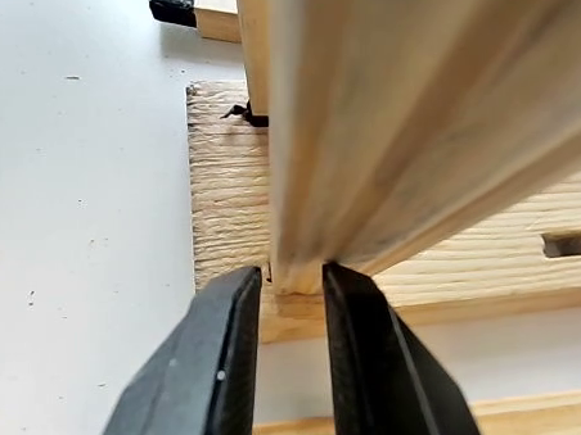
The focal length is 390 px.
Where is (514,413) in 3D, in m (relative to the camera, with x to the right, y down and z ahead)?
(0.079, 0.069, 0.128)

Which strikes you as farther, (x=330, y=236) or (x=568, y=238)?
(x=568, y=238)

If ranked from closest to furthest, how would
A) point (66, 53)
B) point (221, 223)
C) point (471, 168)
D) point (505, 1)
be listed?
point (505, 1), point (471, 168), point (221, 223), point (66, 53)

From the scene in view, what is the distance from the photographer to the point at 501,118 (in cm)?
5.5

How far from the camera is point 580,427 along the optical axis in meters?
0.128

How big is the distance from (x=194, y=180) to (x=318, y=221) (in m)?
0.097

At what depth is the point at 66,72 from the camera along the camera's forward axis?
0.236 metres

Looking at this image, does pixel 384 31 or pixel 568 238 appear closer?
pixel 384 31

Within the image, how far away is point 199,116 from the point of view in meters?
0.183

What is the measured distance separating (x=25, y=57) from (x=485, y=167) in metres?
0.269

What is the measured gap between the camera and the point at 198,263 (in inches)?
5.59

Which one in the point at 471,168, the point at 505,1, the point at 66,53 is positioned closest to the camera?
the point at 505,1

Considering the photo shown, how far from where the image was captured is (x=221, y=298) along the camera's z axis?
7.5 cm

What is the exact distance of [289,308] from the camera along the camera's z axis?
0.137 m

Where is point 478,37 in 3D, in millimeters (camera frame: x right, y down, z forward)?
(21, -20, 45)

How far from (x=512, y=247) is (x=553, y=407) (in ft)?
0.215

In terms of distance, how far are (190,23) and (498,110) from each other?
0.245m

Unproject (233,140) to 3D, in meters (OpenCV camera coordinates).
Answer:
(-0.025, -0.033, 0.174)

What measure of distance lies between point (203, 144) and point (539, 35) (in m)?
0.145

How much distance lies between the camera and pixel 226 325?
6.8 centimetres

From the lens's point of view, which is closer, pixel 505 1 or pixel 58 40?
pixel 505 1

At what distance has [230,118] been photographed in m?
0.181
